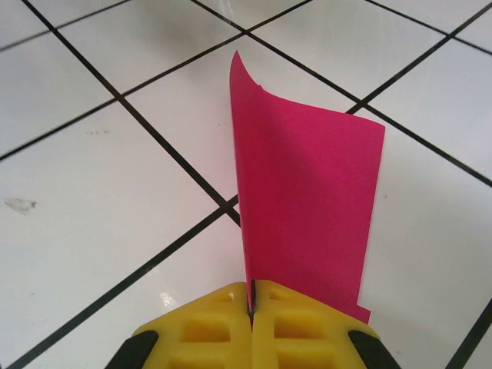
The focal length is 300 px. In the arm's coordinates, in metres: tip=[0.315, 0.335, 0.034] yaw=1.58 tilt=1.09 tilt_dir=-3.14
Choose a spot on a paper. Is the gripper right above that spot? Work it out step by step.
Paper: pixel (308, 159)
Where the gripper would land: (252, 317)
Offset right in the image: about 0.029 m
Offset up in the image: about 0.071 m
Image right, in the arm's axes = (cos(yaw), sin(yaw)) = (cos(1.58), sin(1.58)) = (-0.009, 1.000)
Image up, in the arm's axes = (-sin(yaw), cos(yaw)) = (-1.000, -0.009)
Move = offset right * image right + offset up * image up = 0.029 * (-0.009, 1.000) + 0.071 * (-1.000, -0.009) = (-0.071, 0.028) m
Goal = tip + move = (0.315, 0.335) + (-0.071, 0.028) = (0.244, 0.363) m
Distance to move = sqrt((-0.071)^2 + 0.028^2) = 0.076 m
Lined up (within 0.02 m)? 0.076 >= 0.02, so no
